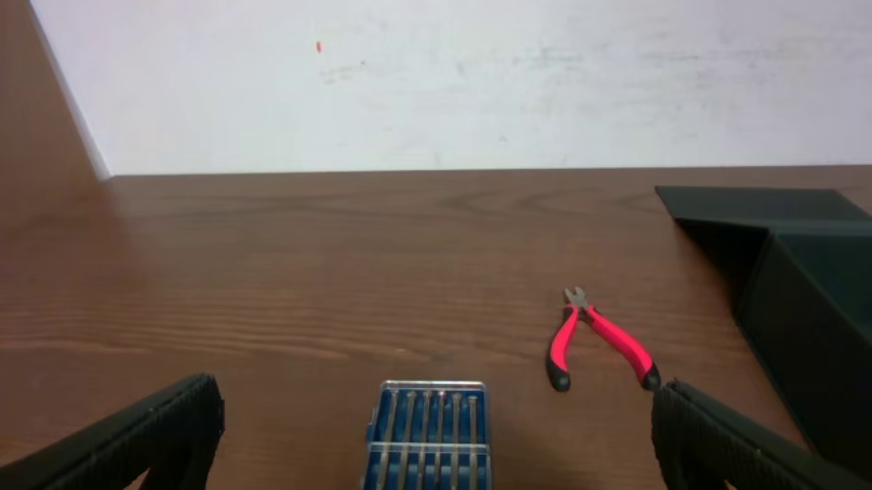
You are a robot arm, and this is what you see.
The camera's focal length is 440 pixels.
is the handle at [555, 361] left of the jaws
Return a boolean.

false

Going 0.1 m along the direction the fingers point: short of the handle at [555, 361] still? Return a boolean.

true

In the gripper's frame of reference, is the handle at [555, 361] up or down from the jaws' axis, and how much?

0.132 m down

